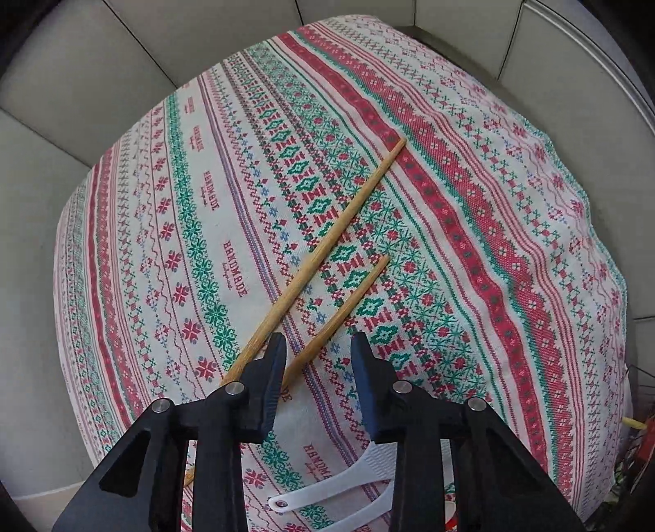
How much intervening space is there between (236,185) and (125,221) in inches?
5.33

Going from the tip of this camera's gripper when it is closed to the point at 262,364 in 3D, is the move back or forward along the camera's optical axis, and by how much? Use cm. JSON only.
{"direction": "back", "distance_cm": 3.9}

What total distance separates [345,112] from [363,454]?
0.24 meters

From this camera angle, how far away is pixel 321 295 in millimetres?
147

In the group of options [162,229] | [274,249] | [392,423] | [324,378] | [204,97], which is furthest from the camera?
[204,97]

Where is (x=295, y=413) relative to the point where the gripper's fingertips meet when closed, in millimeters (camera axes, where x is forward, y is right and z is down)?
(3, -15, 47)

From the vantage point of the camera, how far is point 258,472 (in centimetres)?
12.7

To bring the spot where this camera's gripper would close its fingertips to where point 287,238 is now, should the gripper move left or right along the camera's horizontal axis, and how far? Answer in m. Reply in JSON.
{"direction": "left", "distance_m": 0.021}

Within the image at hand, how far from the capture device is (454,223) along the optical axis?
5.47 inches

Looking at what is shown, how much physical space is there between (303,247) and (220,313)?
7.1cm

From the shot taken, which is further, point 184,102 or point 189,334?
point 184,102

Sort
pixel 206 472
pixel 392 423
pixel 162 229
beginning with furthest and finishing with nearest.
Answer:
pixel 162 229 → pixel 392 423 → pixel 206 472

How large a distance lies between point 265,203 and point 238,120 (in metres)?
0.10

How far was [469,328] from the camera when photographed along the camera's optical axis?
123 millimetres

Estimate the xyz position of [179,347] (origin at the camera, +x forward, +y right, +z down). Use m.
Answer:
(0.158, -0.102, 0.052)

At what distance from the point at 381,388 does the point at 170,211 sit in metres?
0.20

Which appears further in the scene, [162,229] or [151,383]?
[162,229]

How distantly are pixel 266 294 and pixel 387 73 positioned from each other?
220 millimetres

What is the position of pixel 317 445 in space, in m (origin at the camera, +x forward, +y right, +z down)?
(0.126, -0.002, 0.101)

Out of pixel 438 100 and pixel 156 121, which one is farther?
pixel 156 121

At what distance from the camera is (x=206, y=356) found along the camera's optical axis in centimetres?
15.3

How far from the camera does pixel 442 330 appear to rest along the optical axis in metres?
0.13

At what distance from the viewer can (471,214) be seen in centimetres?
13.8

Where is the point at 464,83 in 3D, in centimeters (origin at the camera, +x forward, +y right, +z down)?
(15.5, 13.7, -18.3)

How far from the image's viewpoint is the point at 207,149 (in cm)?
18.6

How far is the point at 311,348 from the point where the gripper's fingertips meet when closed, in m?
0.01

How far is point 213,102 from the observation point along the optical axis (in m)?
0.20
